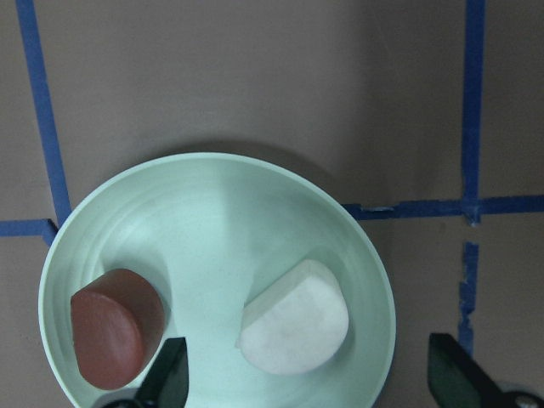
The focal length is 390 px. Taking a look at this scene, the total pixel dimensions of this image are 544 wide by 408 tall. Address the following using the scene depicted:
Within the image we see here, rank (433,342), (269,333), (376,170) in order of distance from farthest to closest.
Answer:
1. (376,170)
2. (269,333)
3. (433,342)

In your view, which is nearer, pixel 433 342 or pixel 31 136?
pixel 433 342

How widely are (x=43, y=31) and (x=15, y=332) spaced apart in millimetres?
190

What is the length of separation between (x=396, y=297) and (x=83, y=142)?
0.682 feet

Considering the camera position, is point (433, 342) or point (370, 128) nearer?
point (433, 342)

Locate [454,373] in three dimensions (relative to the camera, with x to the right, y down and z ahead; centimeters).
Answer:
(5.7, 5.3, 12.4)

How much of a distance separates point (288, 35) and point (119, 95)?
3.91 inches

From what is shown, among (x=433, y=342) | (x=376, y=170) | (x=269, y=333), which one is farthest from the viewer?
(x=376, y=170)

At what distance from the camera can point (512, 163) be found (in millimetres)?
222

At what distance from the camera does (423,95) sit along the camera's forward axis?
0.215 metres

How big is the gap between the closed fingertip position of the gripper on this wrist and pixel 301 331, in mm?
43

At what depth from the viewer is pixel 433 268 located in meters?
0.237

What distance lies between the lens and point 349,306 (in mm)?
235

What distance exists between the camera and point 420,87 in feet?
0.703

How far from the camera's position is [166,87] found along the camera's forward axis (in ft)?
0.719

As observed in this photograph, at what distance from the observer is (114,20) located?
0.212 metres

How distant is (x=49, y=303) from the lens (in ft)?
0.741

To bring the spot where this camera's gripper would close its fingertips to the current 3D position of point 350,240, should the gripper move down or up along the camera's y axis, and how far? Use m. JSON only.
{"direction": "up", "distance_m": 0.039}

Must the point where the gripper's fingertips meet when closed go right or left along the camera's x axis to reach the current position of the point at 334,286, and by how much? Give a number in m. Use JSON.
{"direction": "right", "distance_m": 0.019}

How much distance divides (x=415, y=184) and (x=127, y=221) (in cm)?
16.7

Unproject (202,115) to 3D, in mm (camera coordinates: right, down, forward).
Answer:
(-40, -51, 222)

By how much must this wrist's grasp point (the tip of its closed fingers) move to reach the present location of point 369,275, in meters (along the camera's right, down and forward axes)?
(0.040, -0.018, 0.059)

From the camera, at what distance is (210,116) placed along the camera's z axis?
22.2 cm

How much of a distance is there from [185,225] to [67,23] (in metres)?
0.128

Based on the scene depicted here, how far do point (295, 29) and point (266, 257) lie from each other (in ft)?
0.421

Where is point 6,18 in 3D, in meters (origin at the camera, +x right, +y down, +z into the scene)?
(-0.147, -0.103, 0.214)
